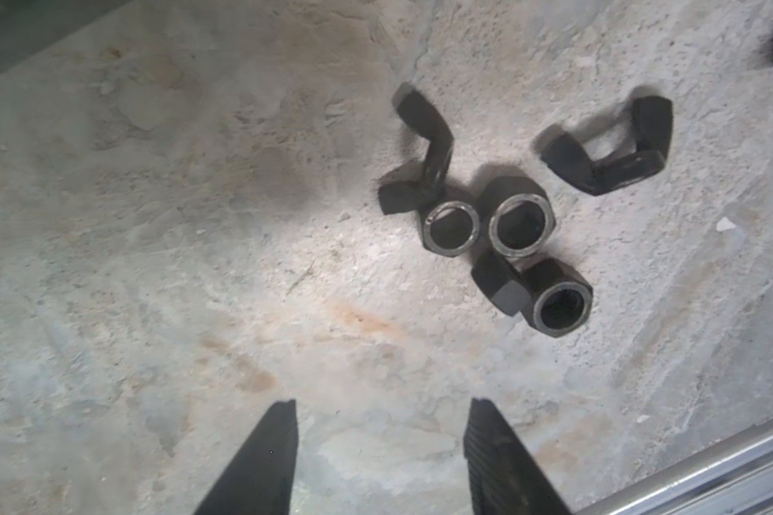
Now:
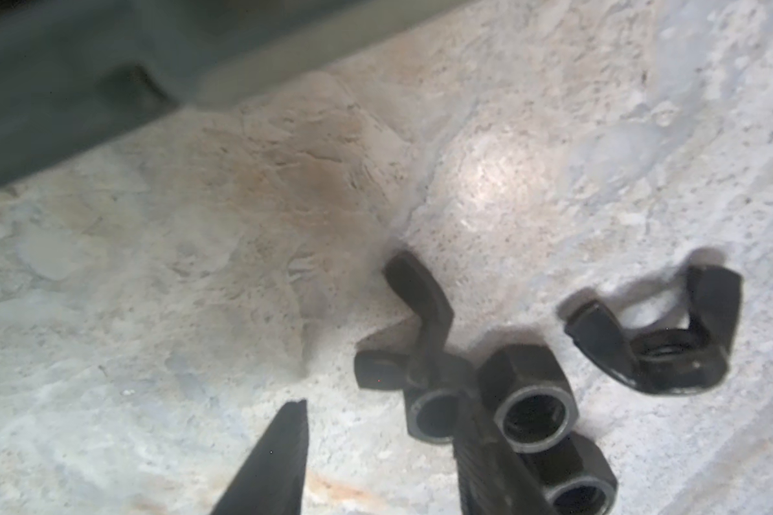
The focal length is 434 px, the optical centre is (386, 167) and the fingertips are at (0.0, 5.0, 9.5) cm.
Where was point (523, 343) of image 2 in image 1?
[510, 175]
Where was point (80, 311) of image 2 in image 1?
[164, 157]
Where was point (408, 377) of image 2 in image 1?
[421, 193]
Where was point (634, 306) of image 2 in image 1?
[594, 140]
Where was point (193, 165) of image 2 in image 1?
[252, 26]
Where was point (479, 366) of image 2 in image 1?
[476, 196]
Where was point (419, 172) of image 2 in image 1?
[421, 26]
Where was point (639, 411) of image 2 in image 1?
[607, 237]
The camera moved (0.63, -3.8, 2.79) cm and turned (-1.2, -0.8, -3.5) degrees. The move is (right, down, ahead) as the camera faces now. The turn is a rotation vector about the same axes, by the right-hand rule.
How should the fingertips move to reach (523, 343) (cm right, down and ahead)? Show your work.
Match in image 1: (510, 175)
Lens distortion: small
Corrected for the turn = (510, 175) rotated by (1.2, 0.8, 3.5) degrees = (516, 174)
Disparity in y = 174 - 343 = -169 px
Pixels from centre = 174 - 167 = 7 px
Depth = (focal length * move down - pixels from centre * move ahead) / disparity = (434 * (-3.8) - 7 * 2.79) / (-169) = (-1649.2 - 19.53) / (-169) = -1668.73 / (-169) = 9.9 cm
Right of the camera: about 3.1 cm
Down from the camera: about 3.7 cm
From the fingertips = (right, down, depth) - fingertips = (3.1, 3.7, 9.9) - (0.0, 5.0, 9.5) = (3.1, -1.3, 0.4) cm
Between the fingers? maybe
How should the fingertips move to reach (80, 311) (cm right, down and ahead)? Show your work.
Match in image 1: (164, 157)
Lens distortion: small
Corrected for the turn = (164, 157) rotated by (1.2, 0.8, 3.5) degrees = (173, 135)
Disparity in y = 135 - 311 = -176 px
Pixels from centre = 135 - 167 = -32 px
Depth = (focal length * move down - pixels from centre * move ahead) / disparity = (434 * (-3.8) - (-32) * 2.79) / (-176) = (-1649.2 - (-89.28)) / (-176) = -1559.92 / (-176) = 8.9 cm
Right of the camera: about -6.2 cm
Down from the camera: about 2.7 cm
From the fingertips = (right, down, depth) - fingertips = (-6.2, 2.7, 8.9) - (0.0, 5.0, 9.5) = (-6.2, -2.3, -0.6) cm
Between the fingers? no
